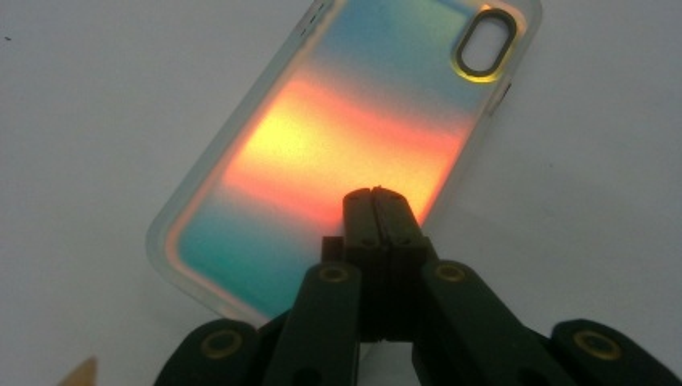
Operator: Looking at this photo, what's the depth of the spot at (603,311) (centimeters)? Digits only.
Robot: 11.3
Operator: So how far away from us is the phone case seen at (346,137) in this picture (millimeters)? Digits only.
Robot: 122
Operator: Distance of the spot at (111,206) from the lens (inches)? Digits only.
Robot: 4.7
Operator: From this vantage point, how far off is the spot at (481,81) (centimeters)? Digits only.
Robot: 12.9
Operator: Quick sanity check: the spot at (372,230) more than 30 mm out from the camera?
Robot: yes
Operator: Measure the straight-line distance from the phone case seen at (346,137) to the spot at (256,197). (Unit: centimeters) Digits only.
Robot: 3.7
